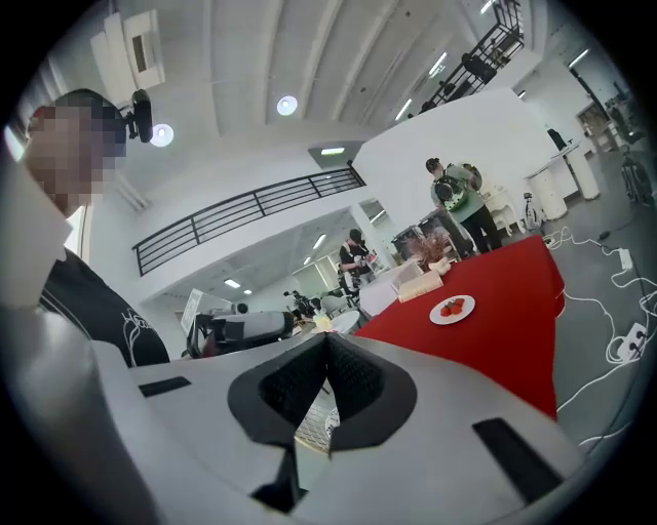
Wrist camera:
1. From the camera's viewpoint, is the spot at column 243, row 250 closer in than the plate?
no
